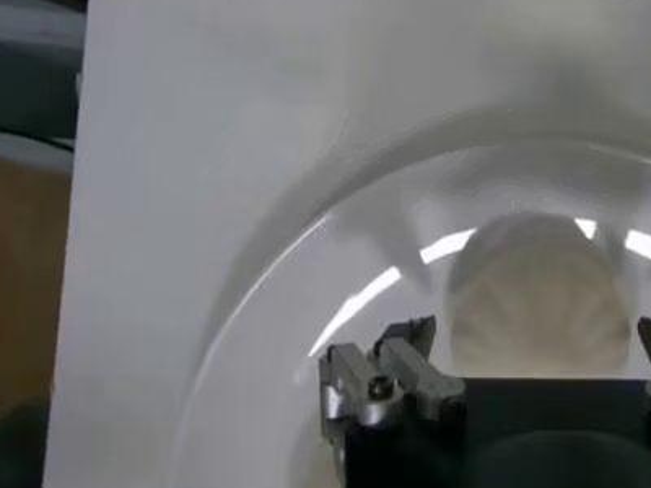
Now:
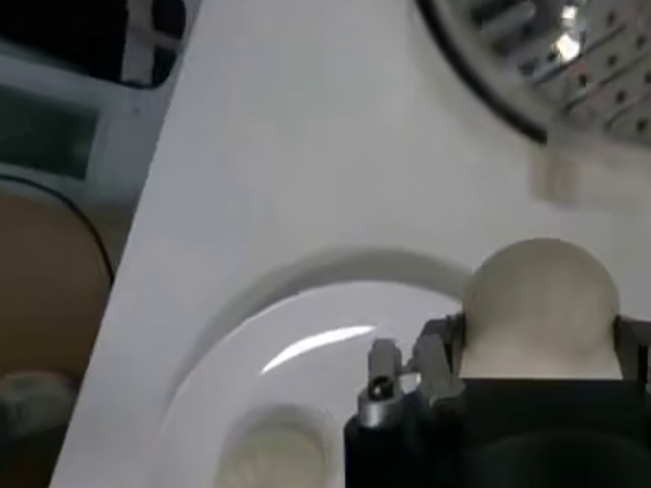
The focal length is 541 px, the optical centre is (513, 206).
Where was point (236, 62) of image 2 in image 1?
out of view
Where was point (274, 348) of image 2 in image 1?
[351, 289]
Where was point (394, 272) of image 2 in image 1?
[534, 136]
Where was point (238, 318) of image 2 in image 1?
[284, 245]
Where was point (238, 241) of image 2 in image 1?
[262, 115]
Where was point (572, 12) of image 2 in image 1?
out of view
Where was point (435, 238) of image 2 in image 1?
[595, 68]
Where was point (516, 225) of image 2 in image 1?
out of view
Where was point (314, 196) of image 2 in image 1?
[377, 19]
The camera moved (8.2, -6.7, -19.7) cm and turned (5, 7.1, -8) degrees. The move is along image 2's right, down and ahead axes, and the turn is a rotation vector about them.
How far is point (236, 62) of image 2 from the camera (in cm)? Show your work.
Match in image 1: out of view, so can't triangulate
Estimated depth: about 43.9 cm
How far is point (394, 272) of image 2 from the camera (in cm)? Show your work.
Match in image 1: (534, 136)
Lens distortion: small
Corrected for the turn = (534, 136) rotated by (-5, -7.1, 8) degrees = (473, 182)
Parallax in y = 182 - 272 = -90 px
Pixels from centre = 182 - 206 = -24 px
Depth = (focal length * move down - pixels from centre * move ahead) / parallax = (541 * (-6.7) - (-24) * (-19.7)) / (-90) = (-3624.7 - 472.8) / (-90) = -4097.5 / (-90) = 45.5 cm
